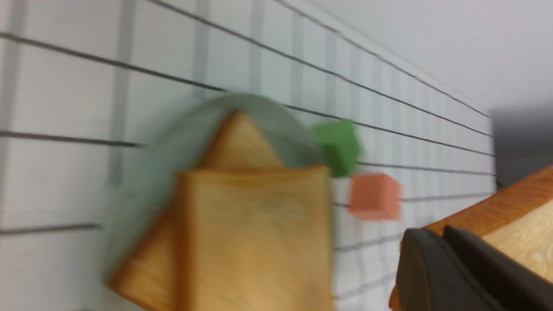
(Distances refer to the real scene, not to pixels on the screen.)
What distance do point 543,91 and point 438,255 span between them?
721mm

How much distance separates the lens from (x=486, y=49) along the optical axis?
18.96 inches

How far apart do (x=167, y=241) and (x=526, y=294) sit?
0.495 feet

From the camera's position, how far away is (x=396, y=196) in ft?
1.222

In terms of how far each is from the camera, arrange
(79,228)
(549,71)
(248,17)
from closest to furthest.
(79,228) < (248,17) < (549,71)

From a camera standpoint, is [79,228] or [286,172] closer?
[79,228]

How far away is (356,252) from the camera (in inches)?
14.90

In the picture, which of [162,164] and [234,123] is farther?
[234,123]

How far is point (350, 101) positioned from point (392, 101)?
0.363 feet

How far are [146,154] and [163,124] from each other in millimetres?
22

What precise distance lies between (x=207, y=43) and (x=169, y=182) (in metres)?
0.093

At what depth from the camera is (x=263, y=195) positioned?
0.751 feet

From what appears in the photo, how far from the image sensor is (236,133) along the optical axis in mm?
234

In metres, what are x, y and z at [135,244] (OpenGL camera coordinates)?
(-0.068, -0.043, -0.192)

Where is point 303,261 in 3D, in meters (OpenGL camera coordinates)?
(0.017, -0.067, -0.252)

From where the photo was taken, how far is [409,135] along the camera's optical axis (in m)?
0.517

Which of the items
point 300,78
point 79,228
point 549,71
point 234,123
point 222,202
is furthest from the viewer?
point 549,71

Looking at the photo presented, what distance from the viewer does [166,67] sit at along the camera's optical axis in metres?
0.226

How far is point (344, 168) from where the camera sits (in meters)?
0.304

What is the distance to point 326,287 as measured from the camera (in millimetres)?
267

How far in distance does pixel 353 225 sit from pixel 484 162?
583 mm

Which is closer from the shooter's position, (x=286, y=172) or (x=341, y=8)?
(x=286, y=172)

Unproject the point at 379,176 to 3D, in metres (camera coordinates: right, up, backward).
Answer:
(0.092, -0.019, -0.356)
